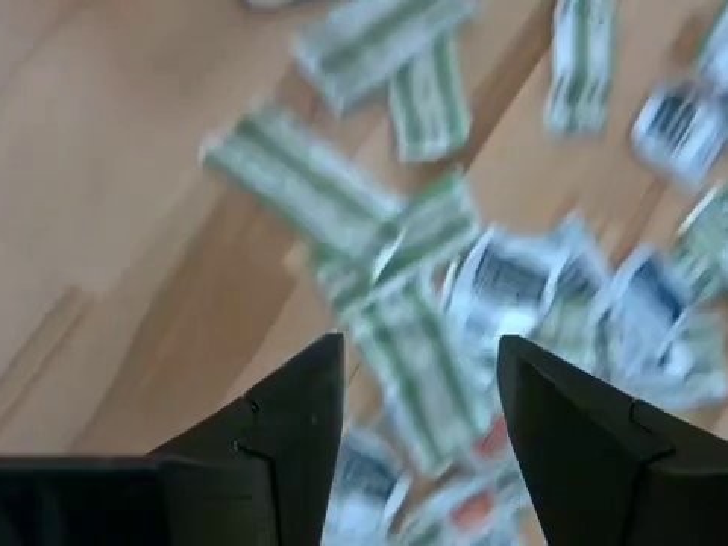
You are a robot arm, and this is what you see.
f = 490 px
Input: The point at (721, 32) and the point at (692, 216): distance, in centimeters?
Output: 10.3
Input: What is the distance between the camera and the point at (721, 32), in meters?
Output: 0.262
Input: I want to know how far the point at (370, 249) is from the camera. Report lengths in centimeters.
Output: 20.3
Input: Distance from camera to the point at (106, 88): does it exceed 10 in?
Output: No.
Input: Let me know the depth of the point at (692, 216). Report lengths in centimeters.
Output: 25.9
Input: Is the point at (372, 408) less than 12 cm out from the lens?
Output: No.
